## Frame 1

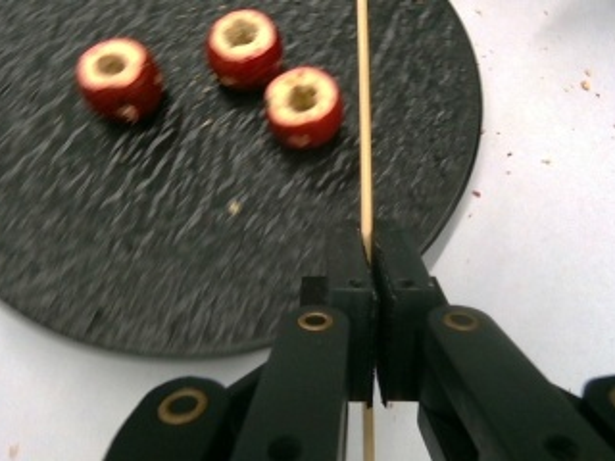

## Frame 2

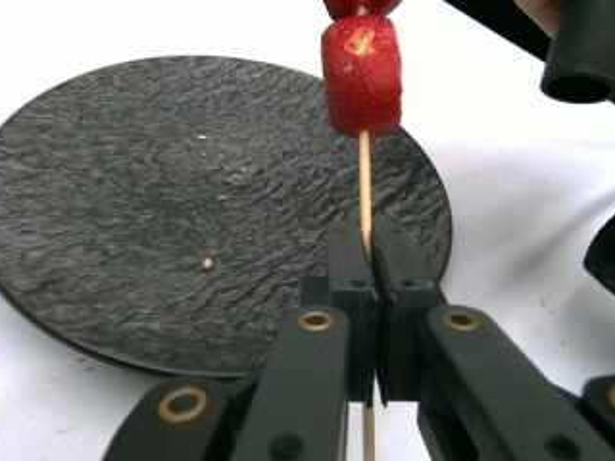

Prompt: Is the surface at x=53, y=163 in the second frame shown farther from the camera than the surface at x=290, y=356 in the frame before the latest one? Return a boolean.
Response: True

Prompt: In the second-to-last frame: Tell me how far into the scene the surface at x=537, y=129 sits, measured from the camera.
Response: 6.9 in

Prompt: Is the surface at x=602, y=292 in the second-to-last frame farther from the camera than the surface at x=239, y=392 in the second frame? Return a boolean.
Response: True

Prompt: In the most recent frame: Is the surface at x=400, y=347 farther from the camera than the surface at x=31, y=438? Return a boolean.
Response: False

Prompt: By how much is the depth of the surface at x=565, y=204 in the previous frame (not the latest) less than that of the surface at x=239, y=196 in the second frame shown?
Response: 1.6 in

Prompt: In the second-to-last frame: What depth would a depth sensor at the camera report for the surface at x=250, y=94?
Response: 6.8 in

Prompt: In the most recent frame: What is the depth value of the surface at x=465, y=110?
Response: 13.0 in

